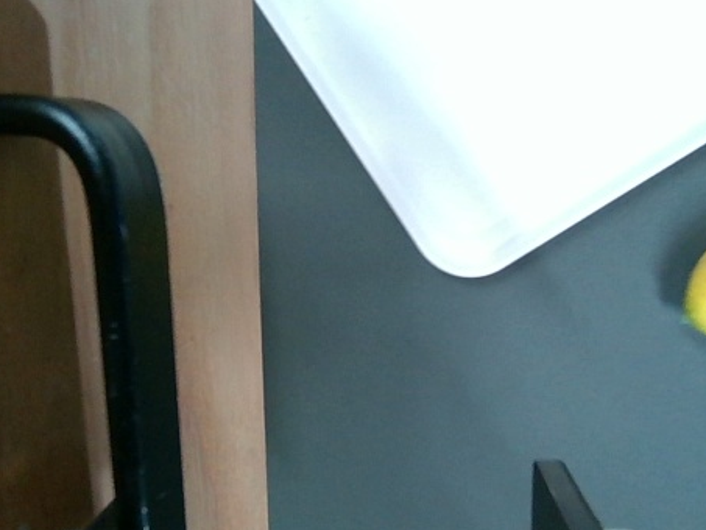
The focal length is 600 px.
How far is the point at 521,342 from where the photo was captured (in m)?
0.360

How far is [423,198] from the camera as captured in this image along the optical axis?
36.1cm

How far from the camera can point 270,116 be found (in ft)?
1.275

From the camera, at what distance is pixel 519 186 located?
1.113 ft

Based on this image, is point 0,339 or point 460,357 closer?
point 0,339

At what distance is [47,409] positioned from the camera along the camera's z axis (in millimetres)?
134

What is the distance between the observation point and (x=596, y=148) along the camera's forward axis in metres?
0.320

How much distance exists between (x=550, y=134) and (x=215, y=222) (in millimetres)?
216

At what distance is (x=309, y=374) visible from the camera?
1.370 ft

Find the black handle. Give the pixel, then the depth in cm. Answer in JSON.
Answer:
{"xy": [131, 359], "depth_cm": 10.5}

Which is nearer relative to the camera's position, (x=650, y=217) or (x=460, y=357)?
(x=650, y=217)

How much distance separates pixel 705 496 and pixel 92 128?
379 millimetres

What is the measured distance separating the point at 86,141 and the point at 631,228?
299 millimetres

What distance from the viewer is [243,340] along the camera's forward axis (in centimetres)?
20.3

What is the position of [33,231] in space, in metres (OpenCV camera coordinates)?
(-0.067, -0.007, 0.129)

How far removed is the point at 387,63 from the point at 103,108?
265 mm

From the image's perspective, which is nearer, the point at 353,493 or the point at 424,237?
the point at 424,237

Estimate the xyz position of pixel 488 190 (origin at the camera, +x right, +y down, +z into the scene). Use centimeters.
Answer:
(7.9, -4.3, 34.6)
